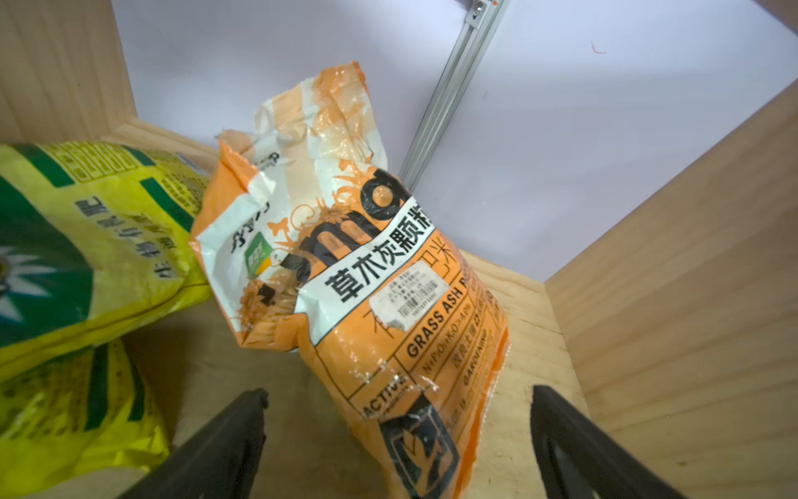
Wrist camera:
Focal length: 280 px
how far from the yellow-green bag at (x=101, y=267) are the gripper tips right now
Reply in plain English.
10.2 cm from the fingertips.
depth from camera for the orange fertilizer bag at (x=339, y=277)
Reply in plain English.
12.0 cm.
Whether the orange fertilizer bag at (x=339, y=277) is to the gripper's right.
No.
Where is the orange fertilizer bag at (x=339, y=277) vertically relative to where my hand is pointing, in the wrist camera image? Reply in plain English.
2.2 cm up.
